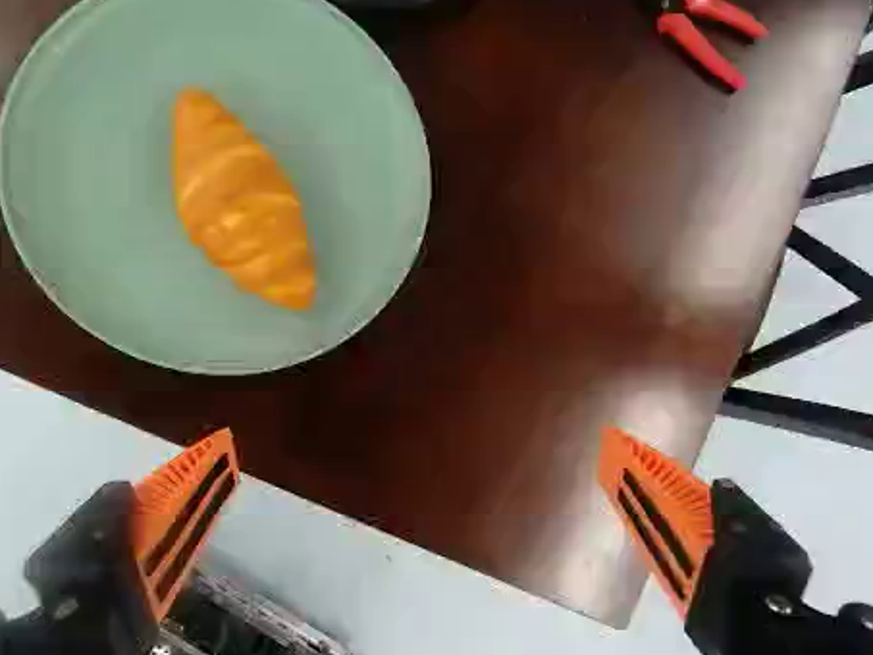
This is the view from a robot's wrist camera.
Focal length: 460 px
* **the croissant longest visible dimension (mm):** 122
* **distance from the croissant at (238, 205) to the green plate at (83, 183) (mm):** 102
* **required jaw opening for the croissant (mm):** 66
